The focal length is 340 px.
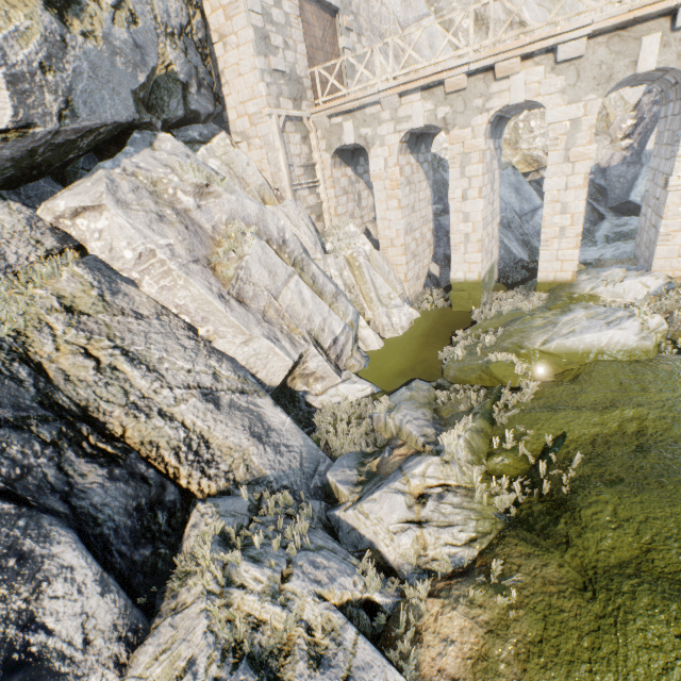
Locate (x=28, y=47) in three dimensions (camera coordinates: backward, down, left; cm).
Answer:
(-596, -513, 546)

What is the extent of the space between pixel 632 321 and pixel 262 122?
42.0 ft

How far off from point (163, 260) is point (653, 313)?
11.2m

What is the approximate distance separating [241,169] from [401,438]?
10308mm

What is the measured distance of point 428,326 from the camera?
13.5 meters

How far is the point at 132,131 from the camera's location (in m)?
8.98

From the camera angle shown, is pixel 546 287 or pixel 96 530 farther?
pixel 546 287

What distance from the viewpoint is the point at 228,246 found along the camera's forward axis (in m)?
8.86

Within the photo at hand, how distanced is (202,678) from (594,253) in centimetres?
1738

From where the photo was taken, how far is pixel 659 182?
10.6 metres

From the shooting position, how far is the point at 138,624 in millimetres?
4020

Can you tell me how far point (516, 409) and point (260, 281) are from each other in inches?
263

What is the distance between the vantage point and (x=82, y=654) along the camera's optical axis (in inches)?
141

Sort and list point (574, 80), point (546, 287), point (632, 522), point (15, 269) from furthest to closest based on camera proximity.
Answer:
point (546, 287), point (574, 80), point (15, 269), point (632, 522)

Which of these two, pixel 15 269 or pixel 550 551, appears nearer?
pixel 550 551

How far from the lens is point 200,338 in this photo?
309 inches

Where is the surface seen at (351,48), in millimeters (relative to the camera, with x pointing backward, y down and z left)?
(-15570, -13356, -511)

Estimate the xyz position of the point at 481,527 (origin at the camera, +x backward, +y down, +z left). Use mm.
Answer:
(-5383, 2952, -2229)

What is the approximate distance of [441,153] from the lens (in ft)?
66.9

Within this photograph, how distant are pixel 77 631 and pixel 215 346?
527 centimetres

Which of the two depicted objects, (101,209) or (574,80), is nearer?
(101,209)

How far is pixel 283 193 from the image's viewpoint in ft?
42.7

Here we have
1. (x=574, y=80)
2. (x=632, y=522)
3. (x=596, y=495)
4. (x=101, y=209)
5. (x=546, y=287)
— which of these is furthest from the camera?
(x=546, y=287)
